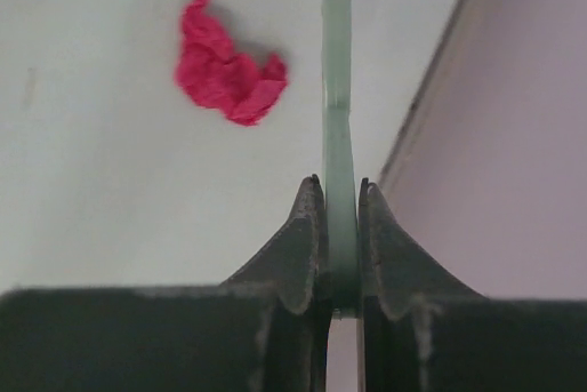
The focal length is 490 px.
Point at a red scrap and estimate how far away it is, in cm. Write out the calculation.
Location: (220, 79)
Edges: (182, 27), (268, 110)
Apparent size = sqrt((268 - 182)**2 + (110 - 27)**2) = 120 px
True size ~ 7.2 cm
Distance = focal length * true size / apparent size = 490 * 7.2 / 120 = 29.4 cm
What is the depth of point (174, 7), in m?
0.287
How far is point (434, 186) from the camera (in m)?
0.396
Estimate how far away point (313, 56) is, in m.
0.335
